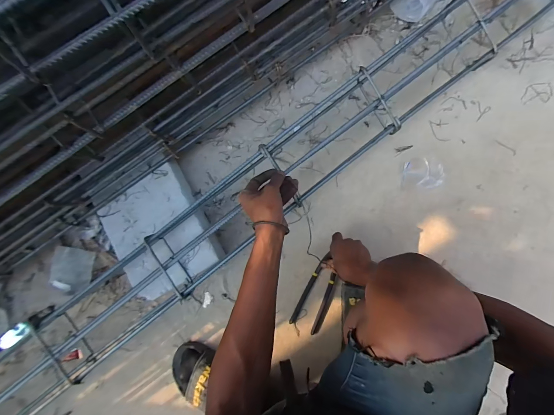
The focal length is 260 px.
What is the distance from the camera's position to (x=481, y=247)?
23.18 inches

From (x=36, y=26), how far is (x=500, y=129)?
0.911 m

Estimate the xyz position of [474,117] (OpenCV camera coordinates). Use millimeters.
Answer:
(476, -216, 624)

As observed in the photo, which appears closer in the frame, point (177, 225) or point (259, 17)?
point (259, 17)

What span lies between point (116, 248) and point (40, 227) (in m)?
0.138

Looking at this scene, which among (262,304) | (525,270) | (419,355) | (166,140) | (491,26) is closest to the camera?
(419,355)

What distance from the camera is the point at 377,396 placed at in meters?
0.238

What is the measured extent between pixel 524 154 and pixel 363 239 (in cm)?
42.3

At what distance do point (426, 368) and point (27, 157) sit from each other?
1.823 ft

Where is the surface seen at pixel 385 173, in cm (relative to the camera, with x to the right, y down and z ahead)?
(25.9, -8.1, 61.6)

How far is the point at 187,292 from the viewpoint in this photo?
19.69 inches

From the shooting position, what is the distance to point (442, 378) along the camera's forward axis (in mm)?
184

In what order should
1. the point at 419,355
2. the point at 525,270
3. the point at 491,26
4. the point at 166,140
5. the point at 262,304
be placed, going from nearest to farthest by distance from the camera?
the point at 419,355
the point at 262,304
the point at 166,140
the point at 525,270
the point at 491,26

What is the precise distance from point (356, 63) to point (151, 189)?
1.934ft

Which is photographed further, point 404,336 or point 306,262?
point 306,262

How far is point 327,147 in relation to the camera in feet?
2.112

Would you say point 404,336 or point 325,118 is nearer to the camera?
point 404,336

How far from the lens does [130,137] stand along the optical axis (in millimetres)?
450

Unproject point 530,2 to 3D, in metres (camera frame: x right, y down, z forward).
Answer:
(0.586, -0.473, 0.597)

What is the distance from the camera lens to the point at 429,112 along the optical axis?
0.633m

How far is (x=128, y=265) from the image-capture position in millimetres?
543

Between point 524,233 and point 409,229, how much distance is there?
0.822 ft

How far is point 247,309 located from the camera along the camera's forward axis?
1.181ft
